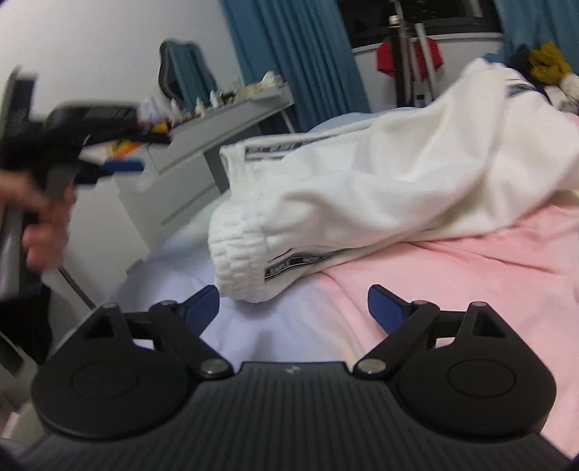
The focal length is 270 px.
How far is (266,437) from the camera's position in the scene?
0.039m

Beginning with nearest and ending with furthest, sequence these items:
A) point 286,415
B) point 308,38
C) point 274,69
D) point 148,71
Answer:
1. point 286,415
2. point 148,71
3. point 308,38
4. point 274,69

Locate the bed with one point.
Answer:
[452,290]

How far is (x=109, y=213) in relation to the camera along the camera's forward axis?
1.213 m

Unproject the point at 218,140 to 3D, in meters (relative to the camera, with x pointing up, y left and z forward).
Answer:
(0.450, 0.398, 1.316)

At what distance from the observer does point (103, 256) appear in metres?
1.194

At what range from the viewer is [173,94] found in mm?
1388

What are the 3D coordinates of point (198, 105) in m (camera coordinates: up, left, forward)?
(0.789, 0.628, 1.539)

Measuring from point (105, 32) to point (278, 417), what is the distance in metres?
1.815

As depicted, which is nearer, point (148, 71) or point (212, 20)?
point (148, 71)

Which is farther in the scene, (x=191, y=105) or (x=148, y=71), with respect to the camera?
(x=191, y=105)

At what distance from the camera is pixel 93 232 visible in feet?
3.745

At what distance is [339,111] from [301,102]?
0.294 m

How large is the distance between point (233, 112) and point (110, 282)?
1171 mm

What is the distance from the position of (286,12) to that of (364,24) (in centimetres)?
52.9

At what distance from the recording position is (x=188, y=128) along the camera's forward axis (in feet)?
3.840

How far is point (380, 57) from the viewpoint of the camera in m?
1.203

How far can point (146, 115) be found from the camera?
119.9cm
